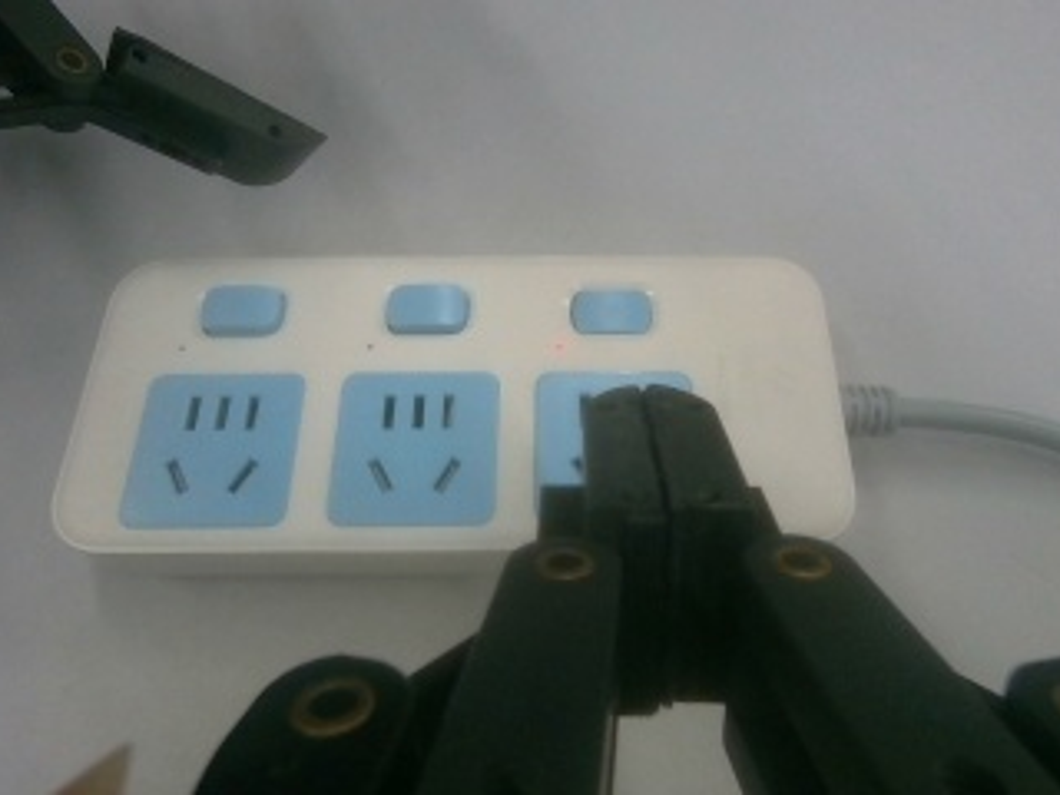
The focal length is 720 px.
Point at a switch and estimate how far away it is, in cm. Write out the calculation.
Position in the image: (611, 309)
Opposite edges: (571, 311), (654, 311)
Apparent size = 654 − 571 = 83 px
True size ≈ 1.9 cm
Depth = focal length × true size ÷ apparent size = 720 × 1.9 ÷ 83 = 16.5 cm
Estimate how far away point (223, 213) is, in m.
0.21
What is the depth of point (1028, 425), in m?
0.17
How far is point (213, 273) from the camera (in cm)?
16.7
